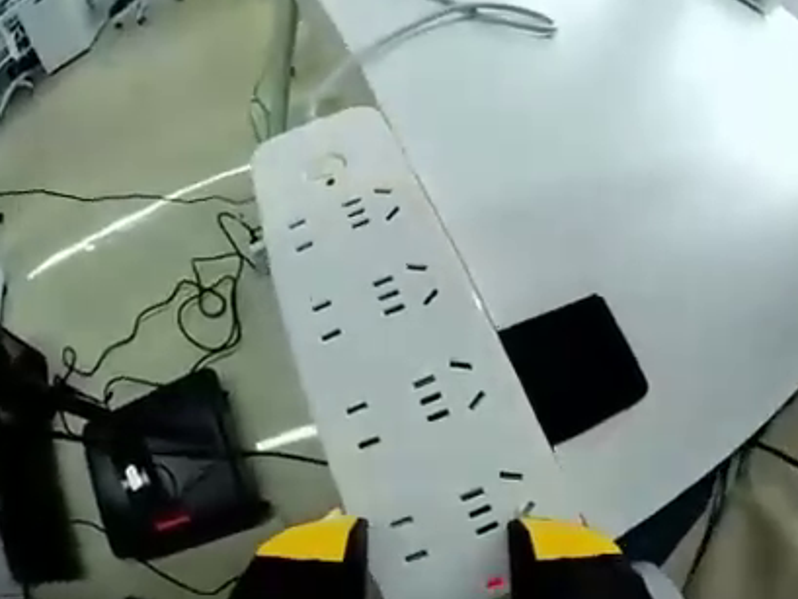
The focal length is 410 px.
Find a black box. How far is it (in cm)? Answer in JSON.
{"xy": [162, 475], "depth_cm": 71.9}
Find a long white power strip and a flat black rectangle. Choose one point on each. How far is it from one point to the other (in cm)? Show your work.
Long white power strip: at (391, 358), depth ≈ 14.4 cm
Flat black rectangle: at (572, 363), depth ≈ 15.8 cm
Difference across the image ≈ 7.1 cm
Depth difference = 15.8 - 14.4 = 1.4 cm
Total distance = sqrt(difference across the image^2 + depth difference^2) = sqrt(7.1^2 + 1.4^2) = 7.2 cm
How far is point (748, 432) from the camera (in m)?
0.152
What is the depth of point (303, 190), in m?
0.172
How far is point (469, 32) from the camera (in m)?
0.261
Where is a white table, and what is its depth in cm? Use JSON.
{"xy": [660, 153], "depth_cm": 21.9}
